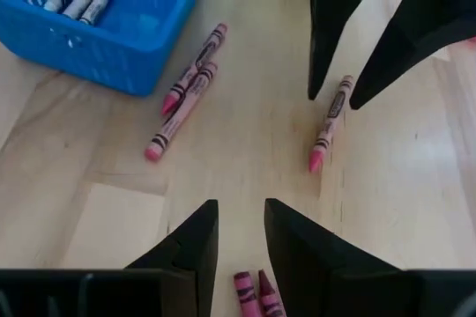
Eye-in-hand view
(1) To get the maroon crayon at (x=271, y=298) sharp after focusing on the thin pink crayon at (x=347, y=83), would the focus have to move closer in?
Solution: Yes
(2) If you index the photo as a matrix with rows counted from the top, does the maroon crayon at (x=271, y=298) sit in a later row than the thin pink crayon at (x=347, y=83)?
Solution: Yes
(3) Which way in the image would the thin pink crayon at (x=347, y=83) need to slide to cover the maroon crayon at (x=271, y=298), left or right?
Solution: Left
(4) To move the view from the maroon crayon at (x=271, y=298) over to the thin pink crayon at (x=347, y=83), should the camera pan left or right?
Solution: Right
